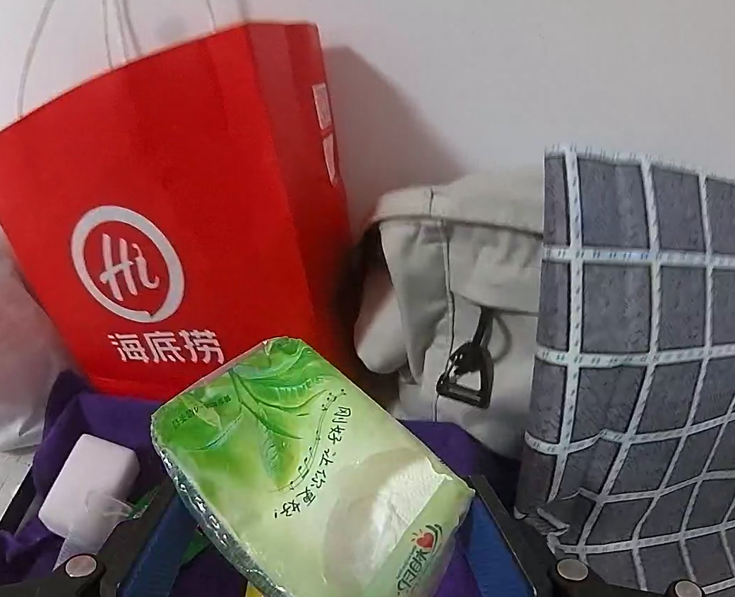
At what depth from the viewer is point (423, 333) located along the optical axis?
263 millimetres

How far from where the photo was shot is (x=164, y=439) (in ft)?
0.310

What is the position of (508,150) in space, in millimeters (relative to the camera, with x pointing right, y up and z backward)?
(104, 111, -298)

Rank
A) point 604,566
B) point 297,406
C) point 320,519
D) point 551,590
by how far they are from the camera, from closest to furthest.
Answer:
1. point 551,590
2. point 320,519
3. point 297,406
4. point 604,566

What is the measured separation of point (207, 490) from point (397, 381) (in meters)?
0.253

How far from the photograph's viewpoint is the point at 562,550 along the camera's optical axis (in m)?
0.192

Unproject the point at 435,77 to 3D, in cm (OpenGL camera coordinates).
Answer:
(5.0, 15.6, -27.5)

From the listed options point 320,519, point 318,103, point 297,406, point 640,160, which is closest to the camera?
point 320,519

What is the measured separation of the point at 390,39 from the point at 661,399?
0.882ft

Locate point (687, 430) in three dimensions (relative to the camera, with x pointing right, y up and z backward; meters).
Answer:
(0.168, -0.059, -0.173)

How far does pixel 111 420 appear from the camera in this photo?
308mm

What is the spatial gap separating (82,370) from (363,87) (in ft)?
1.076

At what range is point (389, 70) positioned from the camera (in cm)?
27.5

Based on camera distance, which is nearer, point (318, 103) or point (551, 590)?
point (551, 590)

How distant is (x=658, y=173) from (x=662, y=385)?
0.094 metres

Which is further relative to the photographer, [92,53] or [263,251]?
[92,53]

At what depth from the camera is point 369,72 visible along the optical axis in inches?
10.93

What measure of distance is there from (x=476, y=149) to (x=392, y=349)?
0.520 ft

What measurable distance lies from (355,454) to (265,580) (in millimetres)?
35

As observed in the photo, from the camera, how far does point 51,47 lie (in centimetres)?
25.7

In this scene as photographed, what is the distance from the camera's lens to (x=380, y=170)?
0.317 meters

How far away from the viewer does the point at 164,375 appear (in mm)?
290

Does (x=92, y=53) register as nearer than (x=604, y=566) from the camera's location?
No
